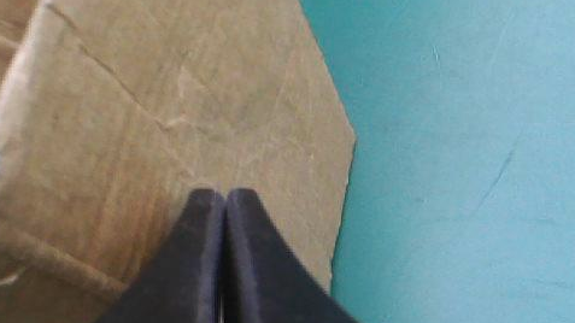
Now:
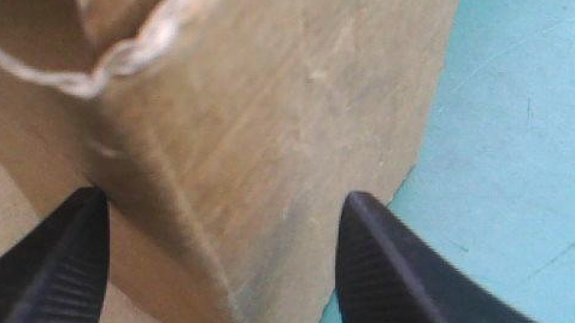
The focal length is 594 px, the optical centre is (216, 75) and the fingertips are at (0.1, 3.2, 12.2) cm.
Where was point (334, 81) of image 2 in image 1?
[199, 118]
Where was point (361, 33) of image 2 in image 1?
[200, 71]
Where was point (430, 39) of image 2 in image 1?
[289, 41]
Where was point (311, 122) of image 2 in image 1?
[194, 158]
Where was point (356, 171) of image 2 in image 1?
[284, 175]
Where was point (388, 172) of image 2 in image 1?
[325, 161]
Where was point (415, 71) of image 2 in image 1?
[292, 71]
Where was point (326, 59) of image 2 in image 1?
[175, 107]
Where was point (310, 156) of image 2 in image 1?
[214, 183]
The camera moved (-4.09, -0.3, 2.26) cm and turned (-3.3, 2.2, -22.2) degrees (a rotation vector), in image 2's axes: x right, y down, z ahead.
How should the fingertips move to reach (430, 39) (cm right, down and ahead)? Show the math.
Same point in image 1: (289, 41)
Lens distortion: small
Without the rotation = (289, 41) rotated by (3.3, -2.2, 22.2) degrees = (281, 33)
Parallax in x = 281 - 430 = -149 px
Pixels from centre = 281 - 216 = 65 px
Depth = (focal length * move right - pixels from centre * move ahead) / parallax = (594 * (-4.09) - 65 * 2.26) / (-149) = (-2429.46 - 146.9) / (-149) = -2576.36 / (-149) = 17.3 cm
Right of the camera = (x - centre x) * depth / focal length = (430 - 216) * 17.3 / 594 = 6.2 cm
Down from the camera = (y - centre y) * depth / focal length = (39 - 75) * 17.3 / 594 = -1.0 cm
Offset = (right, down, depth) - fingertips = (6.2, -1.0, 17.3) - (0.1, 3.2, 12.2) = (6.1, -4.2, 5.1) cm
Would the fingertips close on that exact spot? no
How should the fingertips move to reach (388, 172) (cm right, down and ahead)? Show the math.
Same point in image 1: (325, 161)
Lens distortion: small
Without the rotation = (325, 161) rotated by (3.3, -2.2, 22.2) degrees = (268, 157)
Parallax in x = 268 - 388 = -120 px
Pixels from centre = 268 - 216 = 52 px
Depth = (focal length * move right - pixels from centre * move ahead) / parallax = (594 * (-4.09) - 52 * 2.26) / (-120) = (-2429.46 - 117.52) / (-120) = -2546.98 / (-120) = 21.2 cm
Right of the camera = (x - centre x) * depth / focal length = (388 - 216) * 21.2 / 594 = 6.1 cm
Down from the camera = (y - centre y) * depth / focal length = (172 - 75) * 21.2 / 594 = 3.5 cm
Offset = (right, down, depth) - fingertips = (6.1, 3.5, 21.2) - (0.1, 3.2, 12.2) = (6.0, 0.3, 9.0) cm
Would the fingertips close on that exact spot? no
